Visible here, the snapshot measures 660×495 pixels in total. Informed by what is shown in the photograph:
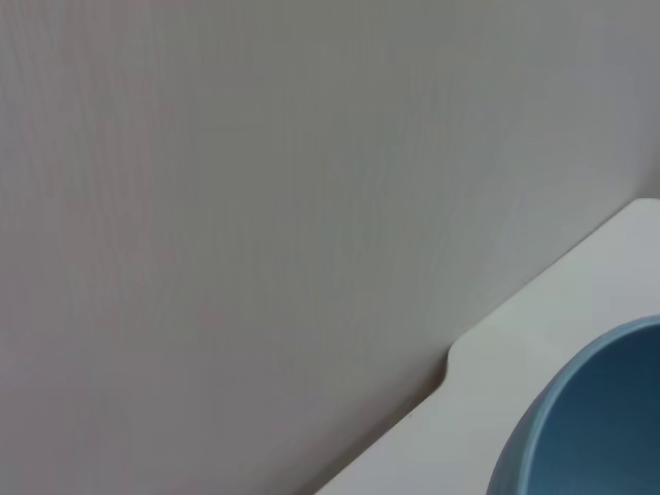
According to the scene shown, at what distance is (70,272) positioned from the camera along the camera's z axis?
0.249m

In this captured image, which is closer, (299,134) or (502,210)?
(299,134)

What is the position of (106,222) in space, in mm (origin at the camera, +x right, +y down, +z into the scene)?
(-86, -11, 251)

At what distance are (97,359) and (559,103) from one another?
392 millimetres

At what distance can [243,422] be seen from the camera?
0.368 meters

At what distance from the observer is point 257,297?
1.089 ft

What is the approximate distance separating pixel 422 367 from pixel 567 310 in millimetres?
155

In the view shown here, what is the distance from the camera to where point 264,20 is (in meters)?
0.265

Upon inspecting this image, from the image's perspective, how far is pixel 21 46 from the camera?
0.204m

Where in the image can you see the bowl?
(588, 423)

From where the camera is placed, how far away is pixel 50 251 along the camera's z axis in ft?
0.785

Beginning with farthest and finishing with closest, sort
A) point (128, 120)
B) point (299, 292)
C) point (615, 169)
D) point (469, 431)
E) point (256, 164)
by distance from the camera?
1. point (615, 169)
2. point (469, 431)
3. point (299, 292)
4. point (256, 164)
5. point (128, 120)

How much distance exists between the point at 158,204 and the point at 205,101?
47mm

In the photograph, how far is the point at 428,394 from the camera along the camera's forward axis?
53.4 centimetres

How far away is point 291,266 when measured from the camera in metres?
0.342

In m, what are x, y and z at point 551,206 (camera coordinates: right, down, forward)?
(0.204, -0.039, 0.567)

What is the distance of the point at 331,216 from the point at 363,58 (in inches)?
3.37

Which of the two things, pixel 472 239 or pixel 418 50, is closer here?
pixel 418 50
